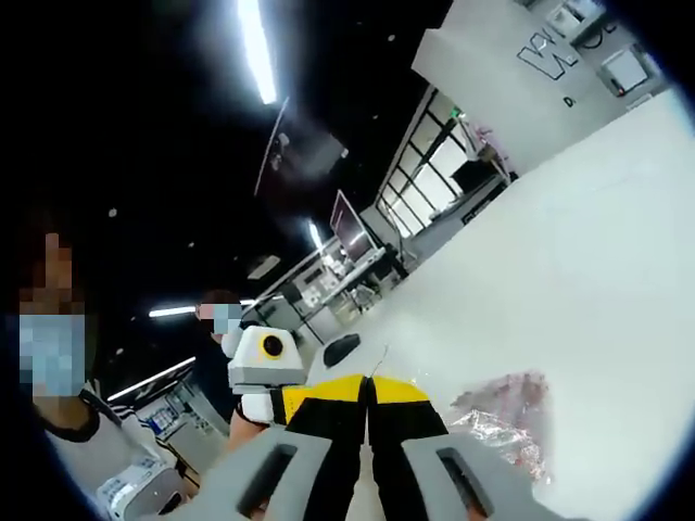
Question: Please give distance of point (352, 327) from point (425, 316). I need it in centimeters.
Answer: Approximately 39.3 centimeters

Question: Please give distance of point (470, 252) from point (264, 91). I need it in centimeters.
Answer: Approximately 202.6 centimeters

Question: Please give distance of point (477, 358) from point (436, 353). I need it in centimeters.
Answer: Approximately 6.7 centimeters

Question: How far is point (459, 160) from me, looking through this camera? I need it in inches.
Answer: Approximately 144.8 inches

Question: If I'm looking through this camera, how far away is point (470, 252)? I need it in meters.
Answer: Approximately 0.493 meters

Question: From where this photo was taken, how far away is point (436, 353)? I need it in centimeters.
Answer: Approximately 23.8 centimeters

